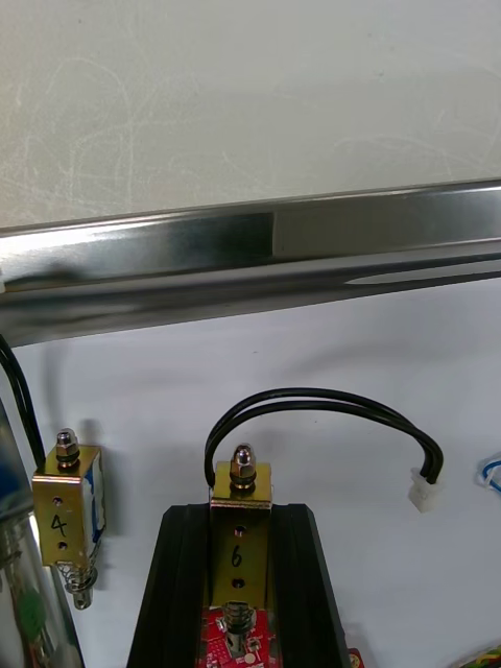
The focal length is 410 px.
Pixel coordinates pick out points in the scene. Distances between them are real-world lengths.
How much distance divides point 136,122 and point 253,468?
0.091 m

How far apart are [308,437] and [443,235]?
0.069 meters

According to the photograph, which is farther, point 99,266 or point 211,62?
point 211,62

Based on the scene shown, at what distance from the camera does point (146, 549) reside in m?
0.127

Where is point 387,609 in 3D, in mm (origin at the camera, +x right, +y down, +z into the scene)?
(51, 98, 140)

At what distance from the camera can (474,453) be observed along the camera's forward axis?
0.129m

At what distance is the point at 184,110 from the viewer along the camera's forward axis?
10.3 cm

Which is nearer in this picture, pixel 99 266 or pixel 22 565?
pixel 99 266

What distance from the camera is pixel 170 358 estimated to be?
0.114m

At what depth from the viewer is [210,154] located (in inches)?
4.15

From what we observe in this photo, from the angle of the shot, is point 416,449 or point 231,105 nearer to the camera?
point 231,105

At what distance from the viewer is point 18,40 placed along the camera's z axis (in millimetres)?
97

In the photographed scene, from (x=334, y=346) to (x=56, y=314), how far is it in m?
0.075

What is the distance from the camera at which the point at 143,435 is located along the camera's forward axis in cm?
11.9

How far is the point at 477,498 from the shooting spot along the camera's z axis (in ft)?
0.434

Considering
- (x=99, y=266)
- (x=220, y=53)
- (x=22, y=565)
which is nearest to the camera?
(x=99, y=266)

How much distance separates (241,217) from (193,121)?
0.137 ft

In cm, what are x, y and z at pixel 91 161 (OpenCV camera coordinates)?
(-3.8, -4.1, 10.4)

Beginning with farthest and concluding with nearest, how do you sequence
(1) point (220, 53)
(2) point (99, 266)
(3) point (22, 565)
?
1. (3) point (22, 565)
2. (1) point (220, 53)
3. (2) point (99, 266)

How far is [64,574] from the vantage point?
0.119 metres

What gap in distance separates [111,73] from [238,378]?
0.278 ft

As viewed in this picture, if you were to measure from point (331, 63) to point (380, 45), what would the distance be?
13 mm

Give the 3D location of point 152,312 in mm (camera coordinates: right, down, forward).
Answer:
(-23, -3, 110)
